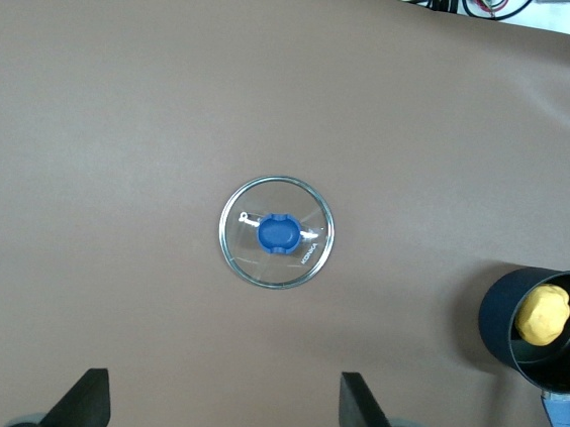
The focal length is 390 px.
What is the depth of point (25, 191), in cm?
59.8
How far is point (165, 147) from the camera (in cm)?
59.3
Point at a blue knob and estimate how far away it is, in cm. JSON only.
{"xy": [279, 229], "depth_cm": 54.6}
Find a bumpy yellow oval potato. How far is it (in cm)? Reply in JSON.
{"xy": [544, 312], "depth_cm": 55.1}
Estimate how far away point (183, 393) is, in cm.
61.4
